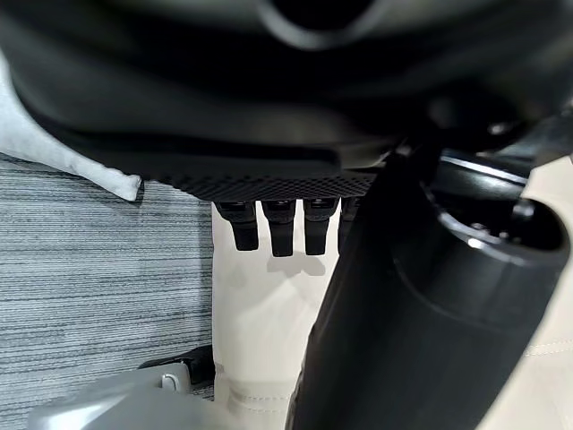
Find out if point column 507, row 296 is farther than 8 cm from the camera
nope
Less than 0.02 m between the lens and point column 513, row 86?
nope
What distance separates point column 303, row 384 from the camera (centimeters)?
approximately 8.5 cm
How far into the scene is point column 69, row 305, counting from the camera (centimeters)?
approximately 56.8 cm
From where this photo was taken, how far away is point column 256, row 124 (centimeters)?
approximately 6.1 cm
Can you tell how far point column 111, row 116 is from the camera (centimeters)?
approximately 5.9 cm
